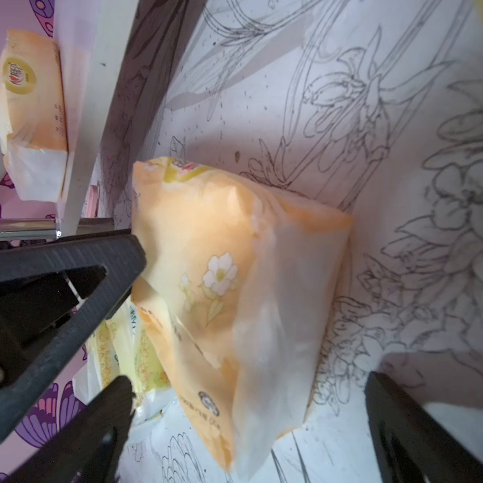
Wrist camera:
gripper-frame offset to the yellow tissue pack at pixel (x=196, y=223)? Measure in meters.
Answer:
left by 0.021 m, then up by 0.046 m, then forward by 0.031 m
